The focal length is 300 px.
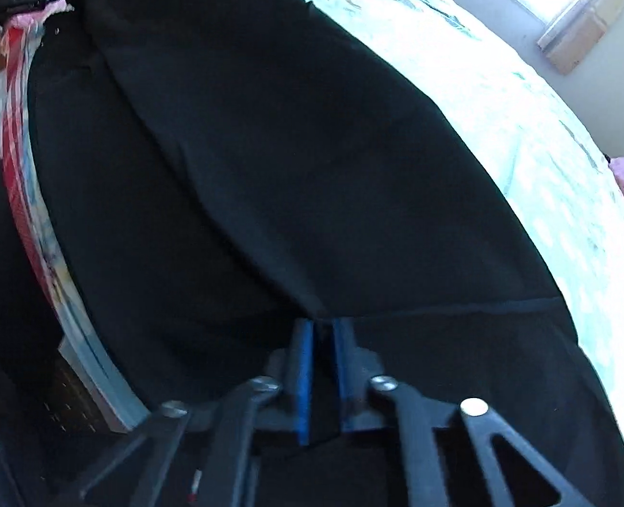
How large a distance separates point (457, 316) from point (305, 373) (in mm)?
97

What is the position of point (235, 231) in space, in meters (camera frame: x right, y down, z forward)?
(-0.034, -0.009, 0.128)

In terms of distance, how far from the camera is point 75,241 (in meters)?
0.108

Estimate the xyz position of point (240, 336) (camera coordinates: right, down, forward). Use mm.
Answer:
(-29, 34, 115)

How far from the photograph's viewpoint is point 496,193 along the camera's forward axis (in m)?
0.171

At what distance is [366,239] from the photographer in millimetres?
142

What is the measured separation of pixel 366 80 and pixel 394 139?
47 mm

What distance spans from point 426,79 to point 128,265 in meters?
0.314

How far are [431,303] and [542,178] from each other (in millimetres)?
264

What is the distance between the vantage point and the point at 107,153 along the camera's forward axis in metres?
0.127

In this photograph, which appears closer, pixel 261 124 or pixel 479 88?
pixel 261 124

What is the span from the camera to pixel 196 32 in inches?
6.68

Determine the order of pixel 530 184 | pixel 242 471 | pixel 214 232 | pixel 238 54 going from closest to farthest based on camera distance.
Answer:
pixel 242 471 → pixel 214 232 → pixel 238 54 → pixel 530 184

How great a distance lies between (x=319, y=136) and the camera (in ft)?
0.517

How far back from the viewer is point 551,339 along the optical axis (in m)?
0.151

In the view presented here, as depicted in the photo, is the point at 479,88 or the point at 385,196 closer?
the point at 385,196

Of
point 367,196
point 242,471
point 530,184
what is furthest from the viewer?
point 530,184

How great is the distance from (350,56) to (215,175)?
0.418 feet

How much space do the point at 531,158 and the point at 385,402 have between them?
0.349 meters

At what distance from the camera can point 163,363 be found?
103 mm

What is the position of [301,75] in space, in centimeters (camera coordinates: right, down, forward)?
(-0.7, -11.6, 16.8)

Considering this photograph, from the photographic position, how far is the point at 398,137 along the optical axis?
161mm

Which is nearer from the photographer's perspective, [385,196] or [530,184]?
[385,196]
